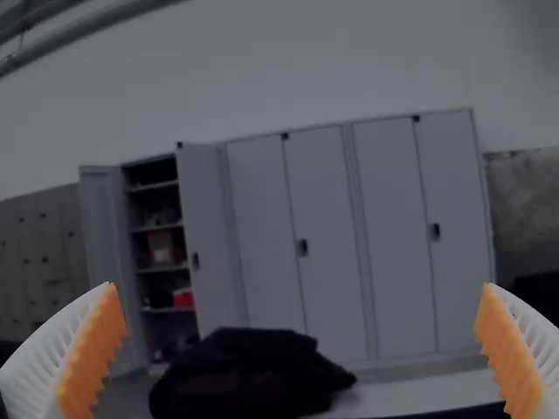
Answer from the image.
- Is pixel (149, 342) nearer the camera than pixel (449, 180), or is it the reverse?
- Pixel (449, 180)
- the depth at pixel (520, 80)? [feet] Round it.
- 11 feet
- Report the depth value at pixel (492, 66). [feet] Round it.
- 11 feet
- Range to pixel (234, 280)? [feet] Round it.
- 12 feet
- What distance separates pixel (304, 34) from the camera? [feet] Round it.
- 12 feet
- Give me the range from the camera to pixel (274, 225). [feet] Round it.
- 12 feet
